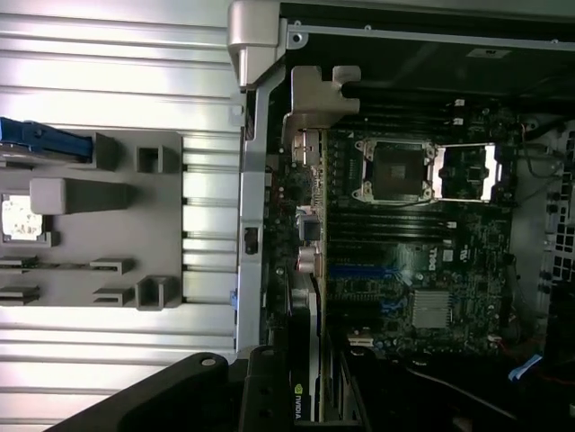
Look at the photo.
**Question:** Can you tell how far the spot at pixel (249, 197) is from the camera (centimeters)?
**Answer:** 25.4 centimeters or so.

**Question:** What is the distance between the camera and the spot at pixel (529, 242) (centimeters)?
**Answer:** The spot at pixel (529, 242) sits about 43.4 centimeters away.

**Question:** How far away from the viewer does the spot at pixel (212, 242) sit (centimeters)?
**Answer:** Roughly 42.2 centimeters.

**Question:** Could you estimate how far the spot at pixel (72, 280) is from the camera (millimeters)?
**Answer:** It's roughly 416 millimeters from the lens.

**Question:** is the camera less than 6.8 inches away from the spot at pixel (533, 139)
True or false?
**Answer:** false

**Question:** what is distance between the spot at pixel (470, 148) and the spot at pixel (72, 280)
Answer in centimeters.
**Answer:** I'd say 49.0 centimeters.

